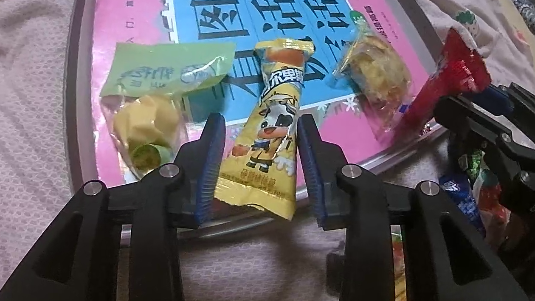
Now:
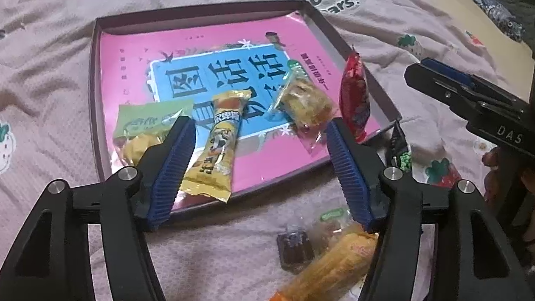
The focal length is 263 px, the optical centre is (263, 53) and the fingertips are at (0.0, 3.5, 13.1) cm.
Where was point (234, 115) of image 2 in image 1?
[298, 76]
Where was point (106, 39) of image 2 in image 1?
out of view
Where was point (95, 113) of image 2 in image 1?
[77, 53]
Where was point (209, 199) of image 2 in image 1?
[259, 214]
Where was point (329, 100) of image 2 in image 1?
[405, 69]
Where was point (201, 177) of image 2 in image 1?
[250, 175]
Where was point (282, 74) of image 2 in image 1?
[345, 27]
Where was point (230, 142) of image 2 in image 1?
[294, 120]
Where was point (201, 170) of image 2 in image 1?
[249, 164]
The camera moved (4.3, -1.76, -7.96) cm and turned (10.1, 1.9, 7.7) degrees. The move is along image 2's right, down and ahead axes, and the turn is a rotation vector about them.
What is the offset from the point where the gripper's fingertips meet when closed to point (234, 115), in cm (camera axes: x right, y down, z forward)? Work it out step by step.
Same point in image 1: (298, 76)
Lens distortion: small
Without the rotation = (298, 76) rotated by (-10.1, -1.9, -7.7) degrees = (296, 119)
Disparity in x = 296 − 234 = 62 px
Pixels from centre = 296 − 263 = 33 px
Depth = (focal length × move right − pixels from centre × move ahead) ÷ disparity = (263 × 4.3 − 33 × (-7.96)) ÷ 62 = (1130.9 − (-262.68)) ÷ 62 = 1393.58 ÷ 62 = 22.5 cm
Right of the camera = (x − centre x) × depth ÷ focal length = (234 − 263) × 22.5 ÷ 263 = -2.5 cm
Down from the camera = (y − centre y) × depth ÷ focal length = (115 − 53) × 22.5 ÷ 263 = 5.3 cm
From the fingertips = (right, down, depth) − fingertips = (-2.5, 5.3, 22.5) − (0.0, 3.5, 13.1) = (-2.5, 1.8, 9.4) cm
Between the fingers? no
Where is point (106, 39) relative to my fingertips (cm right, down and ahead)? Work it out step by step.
Same point in image 1: out of view, so can't triangulate
Depth ≈ 26.9 cm
Right of the camera ≈ -18.5 cm
Down from the camera ≈ -1.7 cm
From the fingertips = (right, down, depth) − fingertips = (-18.5, -1.7, 26.9) − (0.0, 3.5, 13.1) = (-18.5, -5.2, 13.8) cm
Between the fingers? no
